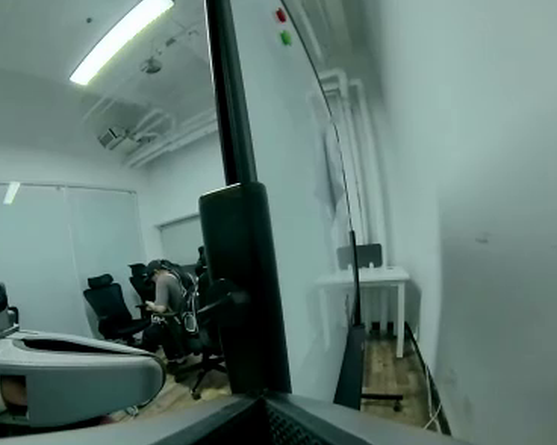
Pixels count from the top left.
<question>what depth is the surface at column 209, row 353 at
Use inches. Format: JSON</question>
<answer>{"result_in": 61.7}</answer>
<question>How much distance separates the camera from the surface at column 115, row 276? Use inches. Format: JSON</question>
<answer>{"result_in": 112.7}</answer>
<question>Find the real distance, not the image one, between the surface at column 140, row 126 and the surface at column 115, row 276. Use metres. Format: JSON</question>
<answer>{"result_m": 2.359}</answer>
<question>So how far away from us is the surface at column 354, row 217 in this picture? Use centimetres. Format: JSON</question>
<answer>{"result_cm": 259.2}</answer>
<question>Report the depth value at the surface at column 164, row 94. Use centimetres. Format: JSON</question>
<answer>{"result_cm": 318.8}</answer>
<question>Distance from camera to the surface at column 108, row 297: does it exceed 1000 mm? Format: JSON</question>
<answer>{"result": true}</answer>
